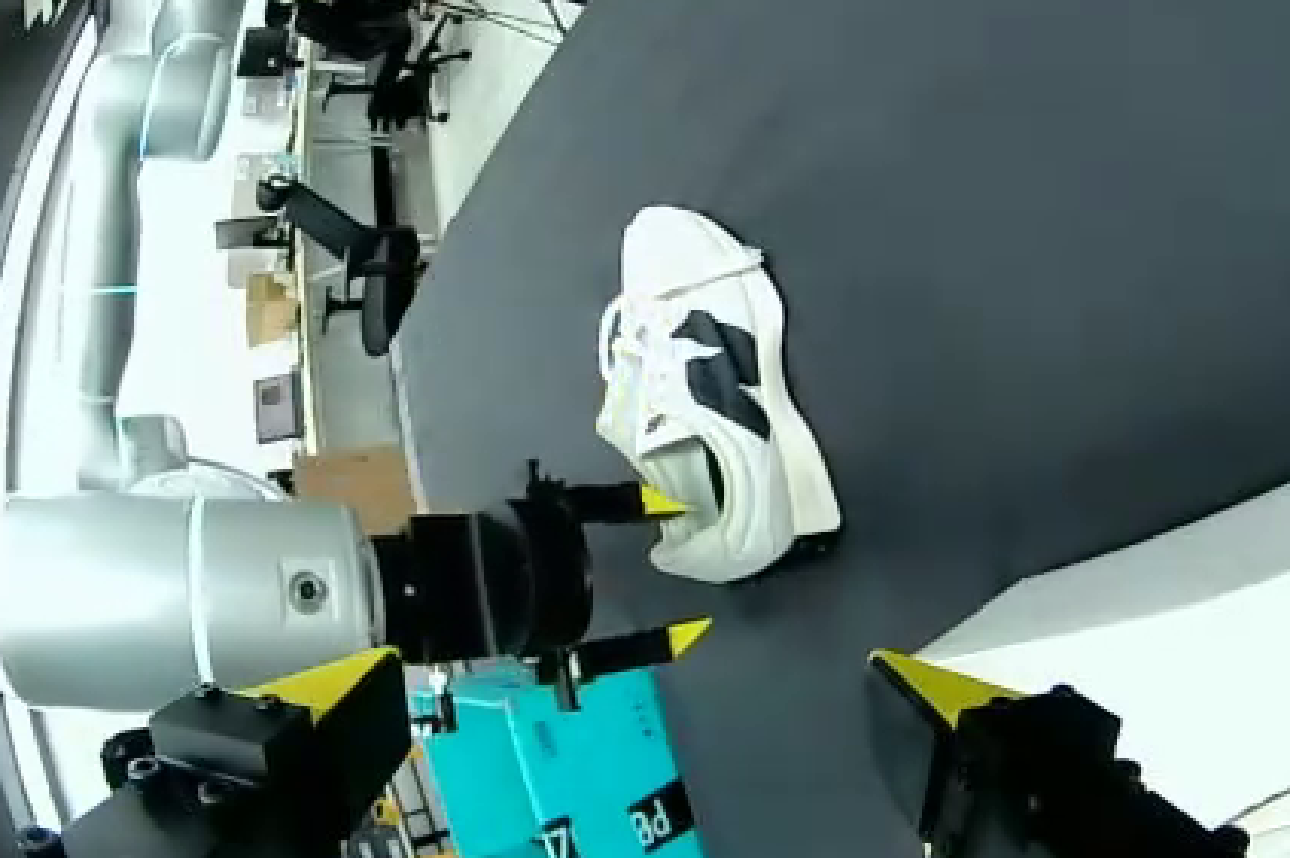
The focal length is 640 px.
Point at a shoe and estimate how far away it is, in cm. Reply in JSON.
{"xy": [698, 412], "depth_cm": 39.7}
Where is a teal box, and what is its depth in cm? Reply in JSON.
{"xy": [570, 816], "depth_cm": 50.2}
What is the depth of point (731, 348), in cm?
42.8
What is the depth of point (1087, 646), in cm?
16.2
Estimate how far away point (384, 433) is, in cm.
331.6
